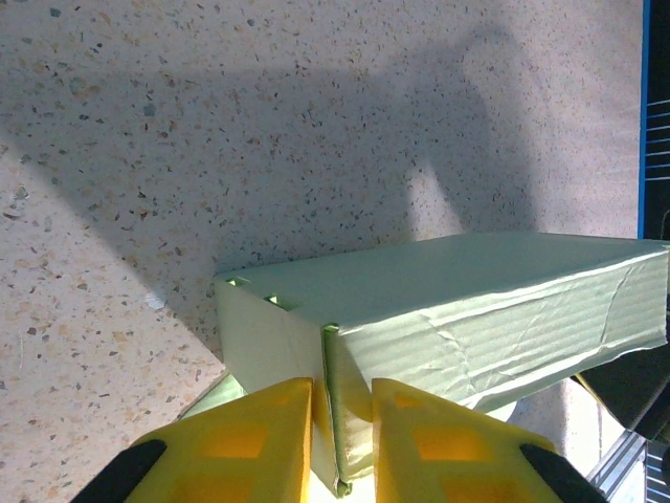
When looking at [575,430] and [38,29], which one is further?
[575,430]

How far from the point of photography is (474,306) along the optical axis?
0.357ft

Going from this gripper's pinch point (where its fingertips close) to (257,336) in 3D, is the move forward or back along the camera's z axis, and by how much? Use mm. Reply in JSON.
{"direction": "forward", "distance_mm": 35}

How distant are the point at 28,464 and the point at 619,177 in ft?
2.018

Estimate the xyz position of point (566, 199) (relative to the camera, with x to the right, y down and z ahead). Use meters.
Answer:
(0.233, -0.051, 0.406)

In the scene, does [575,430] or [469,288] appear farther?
[575,430]

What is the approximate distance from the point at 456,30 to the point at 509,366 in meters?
0.243

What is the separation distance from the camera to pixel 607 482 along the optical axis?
1.718 ft

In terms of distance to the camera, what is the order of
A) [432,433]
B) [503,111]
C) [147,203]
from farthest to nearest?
[503,111], [147,203], [432,433]

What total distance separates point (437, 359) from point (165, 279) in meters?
0.108

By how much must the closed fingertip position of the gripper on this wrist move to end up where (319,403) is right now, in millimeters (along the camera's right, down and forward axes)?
(-5, 1, 0)

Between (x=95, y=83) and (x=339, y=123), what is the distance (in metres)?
0.112

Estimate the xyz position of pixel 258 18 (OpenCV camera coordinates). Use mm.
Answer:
(-34, -103, 180)

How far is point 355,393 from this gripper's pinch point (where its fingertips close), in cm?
0.4

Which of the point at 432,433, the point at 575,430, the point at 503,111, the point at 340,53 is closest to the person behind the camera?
the point at 432,433

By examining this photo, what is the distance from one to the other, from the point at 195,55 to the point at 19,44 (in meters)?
0.058

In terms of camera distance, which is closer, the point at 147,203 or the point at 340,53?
the point at 147,203

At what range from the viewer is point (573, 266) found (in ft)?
0.429

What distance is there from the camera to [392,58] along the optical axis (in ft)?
0.773

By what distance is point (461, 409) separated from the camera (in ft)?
0.241

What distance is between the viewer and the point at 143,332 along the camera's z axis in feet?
0.507

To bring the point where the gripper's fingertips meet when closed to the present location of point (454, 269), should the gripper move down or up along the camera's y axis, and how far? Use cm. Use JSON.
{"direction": "up", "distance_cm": 2.8}

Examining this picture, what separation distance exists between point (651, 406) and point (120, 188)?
24.4 centimetres

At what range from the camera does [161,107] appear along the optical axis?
155mm

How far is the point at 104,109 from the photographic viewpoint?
14.3 cm

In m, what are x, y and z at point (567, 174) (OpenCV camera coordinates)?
(0.233, -0.077, 0.405)

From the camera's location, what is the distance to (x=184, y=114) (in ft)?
0.529
